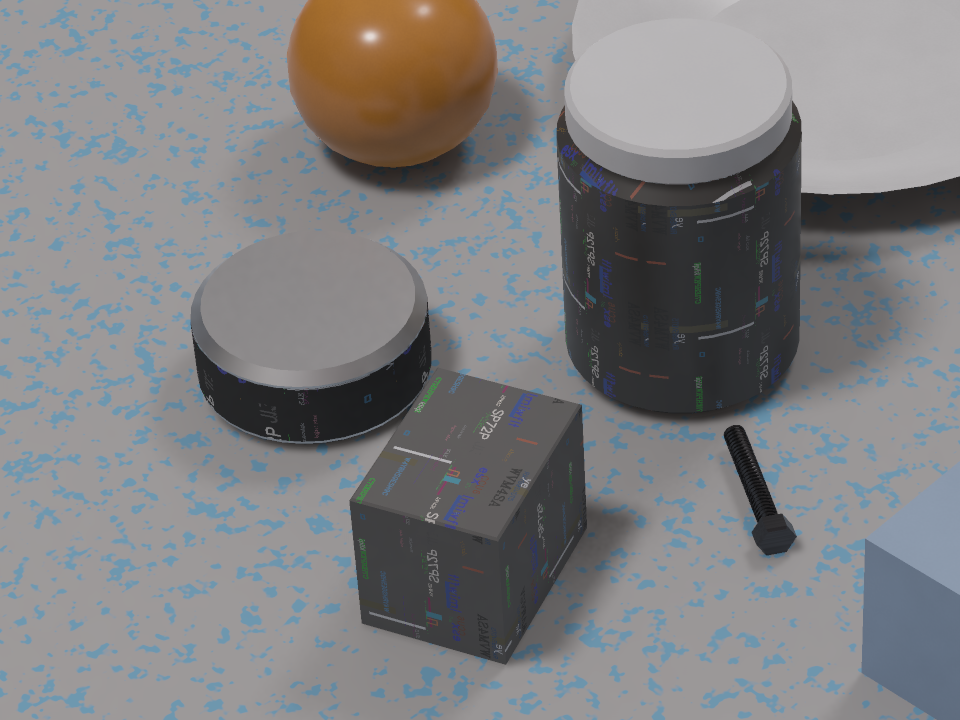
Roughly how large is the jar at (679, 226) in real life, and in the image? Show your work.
Physical span ≈ 13.9 cm
Opposite edges: (679, 18), (679, 413)
Span in pixels = 413 − 18 = 395 px
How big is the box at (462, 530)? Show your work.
Physical span ≈ 9.0 cm
Opposite edges: (431, 643), (504, 385)
Span in pixels = √((504 − 431)² + (643 − 385)²) = 268 px
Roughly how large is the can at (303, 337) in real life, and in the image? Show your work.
Physical span ≈ 8.4 cm
Opposite edges: (194, 351), (428, 322)
Span in pixels = √((428 − 194)² + (351 − 322)²) = 236 px
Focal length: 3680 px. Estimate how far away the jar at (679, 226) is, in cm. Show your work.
Distance = focal length × physical span ÷ span in pixels = 3680 × 13.9 ÷ 395 = 129.5 cm
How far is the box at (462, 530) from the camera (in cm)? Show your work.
Distance = focal length × physical span ÷ span in pixels = 3680 × 9.0 ÷ 268 = 123.6 cm
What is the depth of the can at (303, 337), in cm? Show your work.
Distance = focal length × physical span ÷ span in pixels = 3680 × 8.4 ÷ 236 = 131.0 cm
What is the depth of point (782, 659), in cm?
121.6
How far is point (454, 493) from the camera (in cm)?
119.8
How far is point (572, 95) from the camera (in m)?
1.254
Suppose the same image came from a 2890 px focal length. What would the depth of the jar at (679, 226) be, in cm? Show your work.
Distance = focal length × physical span ÷ span in pixels = 2890 × 13.9 ÷ 395 = 101.7 cm
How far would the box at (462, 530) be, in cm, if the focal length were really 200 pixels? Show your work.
Distance = focal length × physical span ÷ span in pixels = 200 × 9.0 ÷ 268 = 6.7 cm
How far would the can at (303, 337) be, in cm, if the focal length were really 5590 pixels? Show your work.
Distance = focal length × physical span ÷ span in pixels = 5590 × 8.4 ÷ 236 = 199.0 cm
